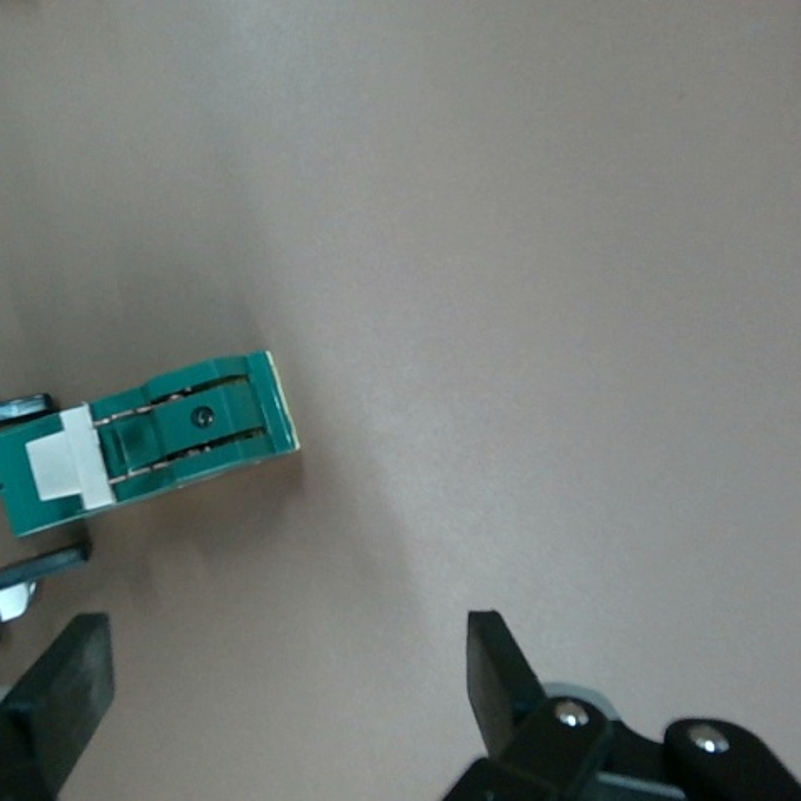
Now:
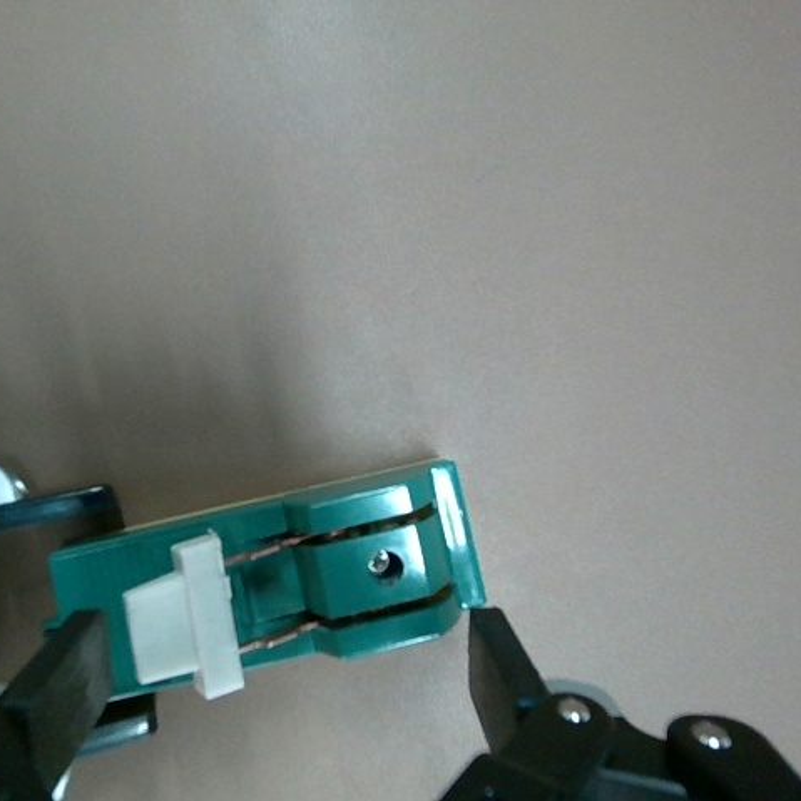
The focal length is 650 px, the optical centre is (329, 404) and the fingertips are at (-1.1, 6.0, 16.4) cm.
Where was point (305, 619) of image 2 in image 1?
[159, 461]
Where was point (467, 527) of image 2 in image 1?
[281, 396]
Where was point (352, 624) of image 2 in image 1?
[180, 457]
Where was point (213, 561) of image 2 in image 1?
[84, 419]
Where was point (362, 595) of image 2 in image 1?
[187, 437]
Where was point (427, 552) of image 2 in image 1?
[234, 405]
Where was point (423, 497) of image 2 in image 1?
[232, 369]
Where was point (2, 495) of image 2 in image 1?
out of view
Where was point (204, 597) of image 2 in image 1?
[80, 444]
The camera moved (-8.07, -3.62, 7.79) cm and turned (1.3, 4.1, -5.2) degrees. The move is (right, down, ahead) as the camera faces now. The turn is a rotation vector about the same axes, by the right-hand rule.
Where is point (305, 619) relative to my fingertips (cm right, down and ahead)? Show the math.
Match in image 1: (159, 461)
Lens distortion: small
Corrected for the turn = (159, 461) rotated by (-1.3, -4.1, 5.2) degrees = (103, 459)
Disparity in x = 103 − 305 = -202 px
Pixels from centre = 103 − 329 = -226 px
Depth = (focal length × move right − pixels from centre × move ahead) / disparity = (650 × (-8.07) − (-226) × 7.79) / (-202) = (-5245.5 − (-1760.54)) / (-202) = -3484.96 / (-202) = 17.3 cm
Right of the camera = (x − centre x) × depth / focal length = (305 − 329) × 17.3 / 650 = -0.6 cm
Down from the camera = (y − centre y) × depth / focal length = (619 − 404) × 17.3 / 650 = 5.7 cm
From the fingertips = (right, down, depth) − fingertips = (-0.6, 5.7, 17.3) − (-1.1, 6.0, 16.4) = (0.5, -0.3, 0.9) cm
Between the fingers? maybe
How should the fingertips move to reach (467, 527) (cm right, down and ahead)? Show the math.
Match in image 1: (281, 396)
Lens distortion: small
Corrected for the turn = (281, 396) rotated by (-1.3, -4.1, 5.2) degrees = (234, 404)
Disparity in x = 234 − 467 = -233 px
Pixels from centre = 234 − 329 = -95 px
Depth = (focal length × move right − pixels from centre × move ahead) / disparity = (650 × (-8.07) − (-95) × 7.79) / (-233) = (-5245.5 − (-740.05)) / (-233) = -4505.45 / (-233) = 19.3 cm
Right of the camera = (x − centre x) × depth / focal length = (467 − 329) × 19.3 / 650 = 4.1 cm
Down from the camera = (y − centre y) × depth / focal length = (527 − 404) × 19.3 / 650 = 3.7 cm
From the fingertips = (right, down, depth) − fingertips = (4.1, 3.7, 19.3) − (-1.1, 6.0, 16.4) = (5.2, -2.3, 2.9) cm
Between the fingers? no
